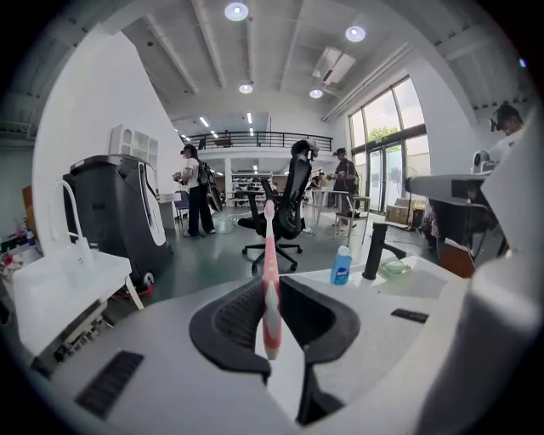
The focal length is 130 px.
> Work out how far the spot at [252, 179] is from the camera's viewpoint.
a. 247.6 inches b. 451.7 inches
a
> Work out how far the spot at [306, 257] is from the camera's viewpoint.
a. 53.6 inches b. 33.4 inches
a
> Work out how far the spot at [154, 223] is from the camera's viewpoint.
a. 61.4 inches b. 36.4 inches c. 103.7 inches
b
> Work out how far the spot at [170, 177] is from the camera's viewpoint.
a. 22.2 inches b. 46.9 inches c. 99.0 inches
c
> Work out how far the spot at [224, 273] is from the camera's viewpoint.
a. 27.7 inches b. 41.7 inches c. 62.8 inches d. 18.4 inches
b
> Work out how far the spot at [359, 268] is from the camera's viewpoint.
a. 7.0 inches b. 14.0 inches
b
